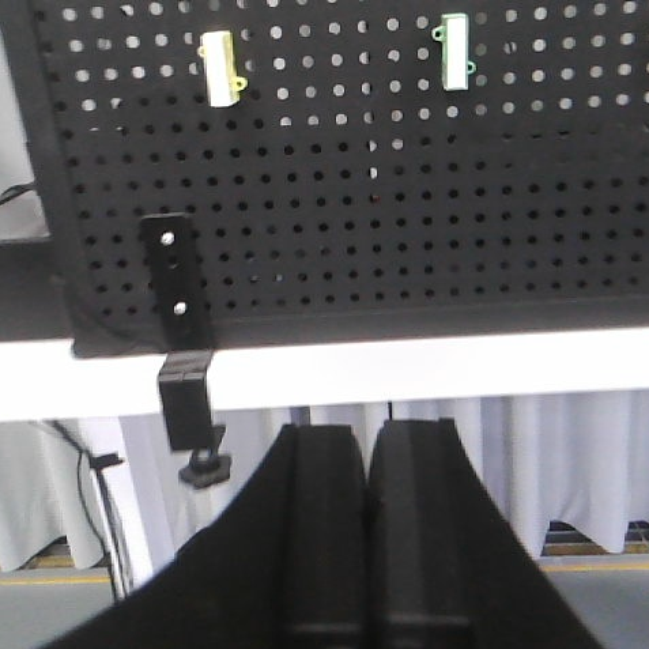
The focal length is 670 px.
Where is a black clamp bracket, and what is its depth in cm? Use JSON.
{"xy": [168, 234], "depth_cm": 41.3}
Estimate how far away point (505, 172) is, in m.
0.40
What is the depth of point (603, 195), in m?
0.40
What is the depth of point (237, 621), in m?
0.07
